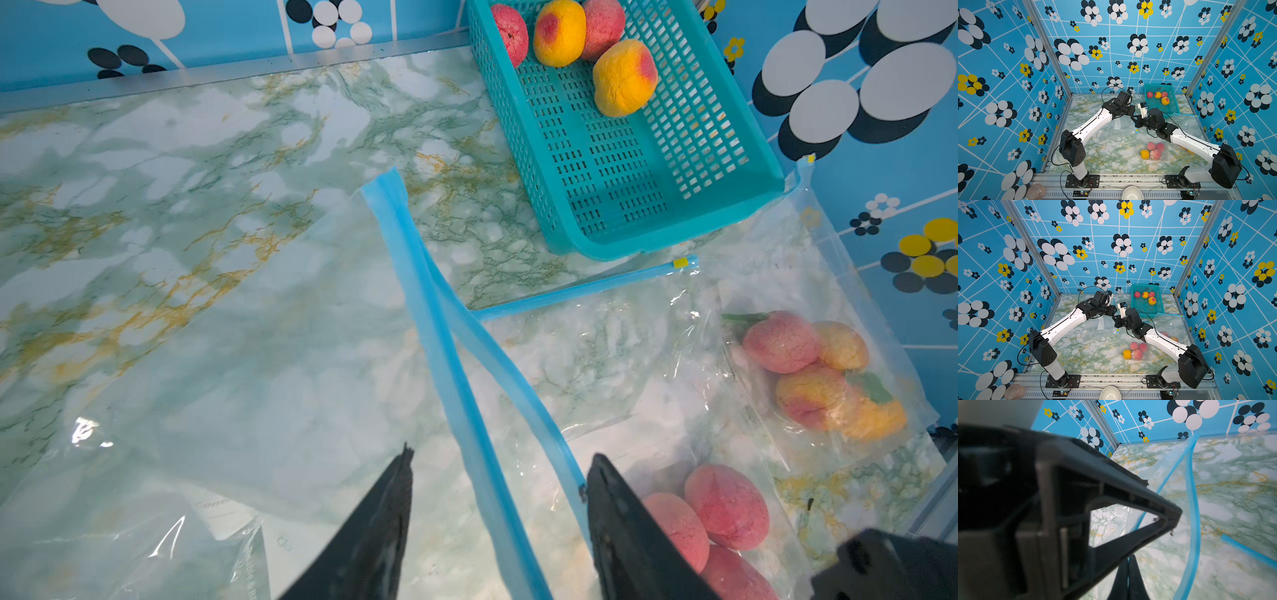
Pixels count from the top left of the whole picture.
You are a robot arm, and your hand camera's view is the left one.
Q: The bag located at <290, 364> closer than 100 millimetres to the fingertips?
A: No
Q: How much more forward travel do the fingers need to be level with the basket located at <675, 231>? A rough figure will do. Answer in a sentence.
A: The basket located at <675, 231> lies ahead of the gripper tips, along the gripper axis, by 22 centimetres.
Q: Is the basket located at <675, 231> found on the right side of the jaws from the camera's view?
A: Yes
